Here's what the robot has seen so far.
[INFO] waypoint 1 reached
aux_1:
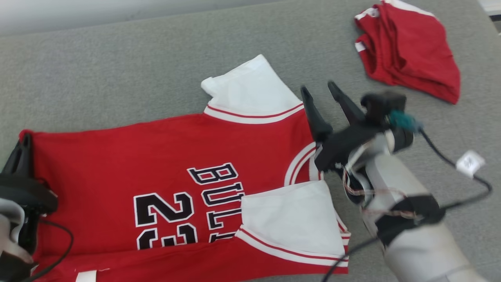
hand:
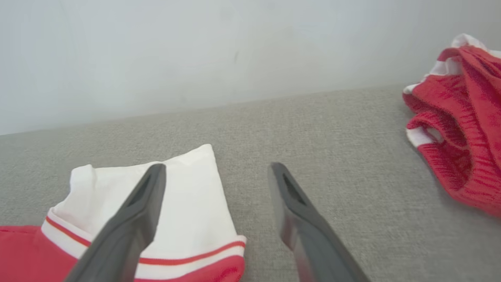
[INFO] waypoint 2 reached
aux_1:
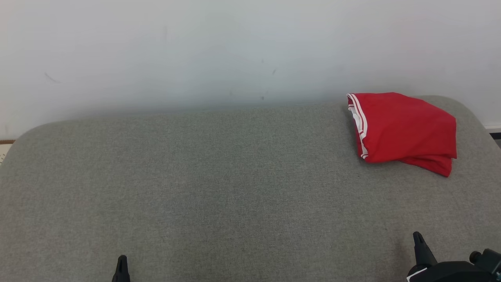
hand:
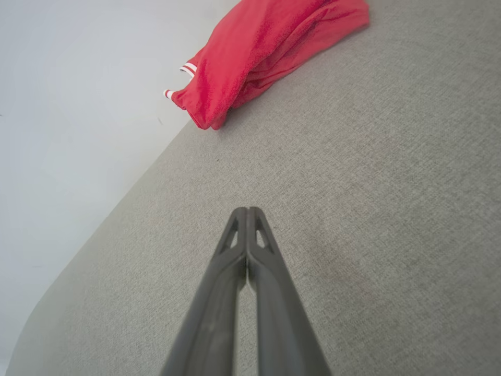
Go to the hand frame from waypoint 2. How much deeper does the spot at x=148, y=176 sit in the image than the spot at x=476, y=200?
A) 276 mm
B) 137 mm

A

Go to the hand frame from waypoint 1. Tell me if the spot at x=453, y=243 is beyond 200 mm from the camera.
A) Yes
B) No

B

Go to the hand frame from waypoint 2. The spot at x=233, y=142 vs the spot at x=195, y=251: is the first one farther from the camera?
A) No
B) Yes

B

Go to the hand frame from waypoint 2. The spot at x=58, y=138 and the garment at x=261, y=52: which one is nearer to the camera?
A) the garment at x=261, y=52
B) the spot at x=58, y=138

A

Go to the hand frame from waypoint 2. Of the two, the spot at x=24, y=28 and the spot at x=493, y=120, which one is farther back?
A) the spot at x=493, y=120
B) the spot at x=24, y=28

B

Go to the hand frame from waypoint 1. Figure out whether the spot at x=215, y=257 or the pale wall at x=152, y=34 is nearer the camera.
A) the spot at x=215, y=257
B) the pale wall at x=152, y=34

A

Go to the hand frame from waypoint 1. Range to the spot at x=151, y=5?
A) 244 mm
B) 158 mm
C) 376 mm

C

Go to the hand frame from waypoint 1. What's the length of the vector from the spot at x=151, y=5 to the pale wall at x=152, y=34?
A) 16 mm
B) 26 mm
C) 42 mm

C

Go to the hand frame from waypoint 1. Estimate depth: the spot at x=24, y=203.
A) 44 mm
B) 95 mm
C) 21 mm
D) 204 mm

D

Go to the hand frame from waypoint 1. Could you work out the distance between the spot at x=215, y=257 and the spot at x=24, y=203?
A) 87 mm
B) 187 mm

B

